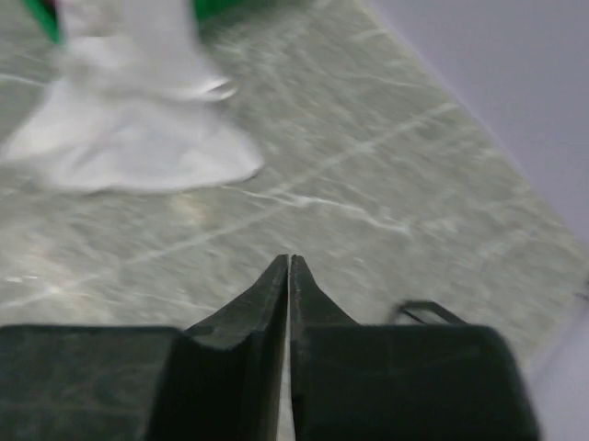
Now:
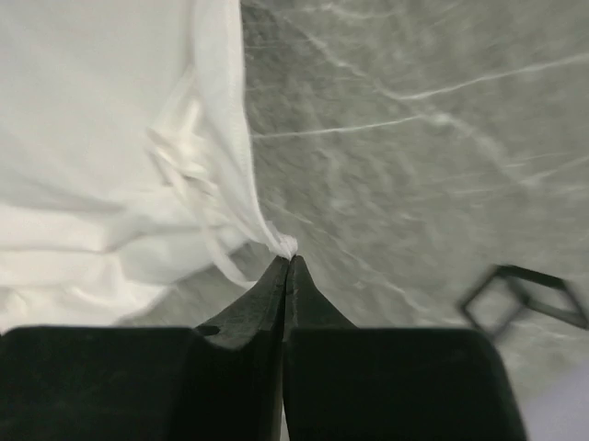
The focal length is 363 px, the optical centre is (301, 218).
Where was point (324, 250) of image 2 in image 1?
hidden
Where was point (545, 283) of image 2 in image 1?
[424, 307]
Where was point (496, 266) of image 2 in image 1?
[400, 304]
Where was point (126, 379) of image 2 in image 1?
on the gripper
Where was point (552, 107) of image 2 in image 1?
[398, 166]
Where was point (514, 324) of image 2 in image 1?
hidden
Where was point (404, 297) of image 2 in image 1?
hidden
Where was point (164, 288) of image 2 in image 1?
hidden
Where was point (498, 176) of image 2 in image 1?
[371, 230]
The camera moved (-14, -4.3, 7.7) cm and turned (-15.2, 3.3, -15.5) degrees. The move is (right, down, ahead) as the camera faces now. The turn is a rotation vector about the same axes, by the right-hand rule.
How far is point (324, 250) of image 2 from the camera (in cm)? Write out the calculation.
In image 1: hidden, so can't triangulate
Estimated depth ≈ 35.1 cm
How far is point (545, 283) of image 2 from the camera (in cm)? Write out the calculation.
In image 1: (424, 307)
Lens distortion: small
Without the rotation = (424, 307) rotated by (15.2, -3.3, 15.5) degrees = (383, 235)
Shift in x = 383 − 545 = -162 px
Pixels from centre = 383 − 301 = 82 px
Depth = (focal length × move right − pixels from centre × move ahead) ÷ shift = (363 × (-14) − 82 × 7.7) ÷ (-162) = (-5082 − 631.4) ÷ (-162) = -5713.4 ÷ (-162) = 35.3 cm
